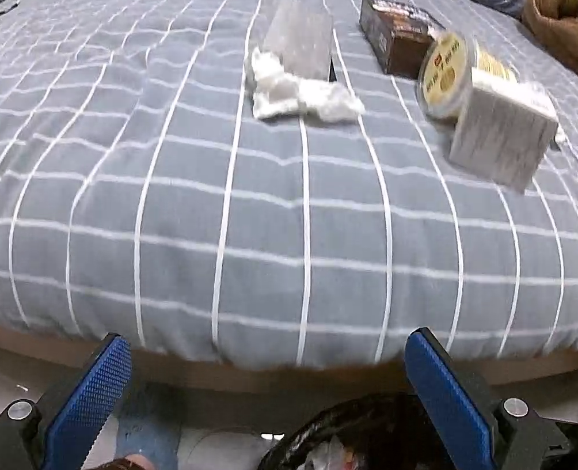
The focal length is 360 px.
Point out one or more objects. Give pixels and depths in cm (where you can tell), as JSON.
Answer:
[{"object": "white box", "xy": [500, 129], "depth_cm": 21.1}, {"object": "brown box", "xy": [396, 34], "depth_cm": 29.6}, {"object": "round gold tin", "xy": [448, 75], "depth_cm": 26.1}, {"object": "clear plastic wrapper", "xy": [299, 37]}, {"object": "grey checked bed", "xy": [155, 210], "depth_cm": 19.3}]

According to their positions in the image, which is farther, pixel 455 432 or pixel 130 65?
pixel 130 65

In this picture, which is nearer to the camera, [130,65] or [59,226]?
[59,226]

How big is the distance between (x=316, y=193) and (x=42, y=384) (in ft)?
2.429

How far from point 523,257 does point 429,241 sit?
0.253 feet

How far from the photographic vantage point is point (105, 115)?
24.5cm

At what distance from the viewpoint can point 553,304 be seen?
0.672ft

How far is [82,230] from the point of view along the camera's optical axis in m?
0.187

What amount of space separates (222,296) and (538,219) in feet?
0.769

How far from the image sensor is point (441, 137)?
10.71 inches

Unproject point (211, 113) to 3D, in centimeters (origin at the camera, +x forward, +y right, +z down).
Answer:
(24.6, -5.6, -9.0)

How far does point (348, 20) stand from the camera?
16.72 inches

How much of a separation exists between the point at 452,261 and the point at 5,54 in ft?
1.835

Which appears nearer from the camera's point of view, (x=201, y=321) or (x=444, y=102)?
(x=201, y=321)

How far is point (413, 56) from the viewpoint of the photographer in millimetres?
308

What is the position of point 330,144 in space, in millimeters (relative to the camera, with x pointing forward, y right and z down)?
(244, 30, -64)

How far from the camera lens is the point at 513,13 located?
74.3 centimetres

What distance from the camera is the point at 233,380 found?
339mm
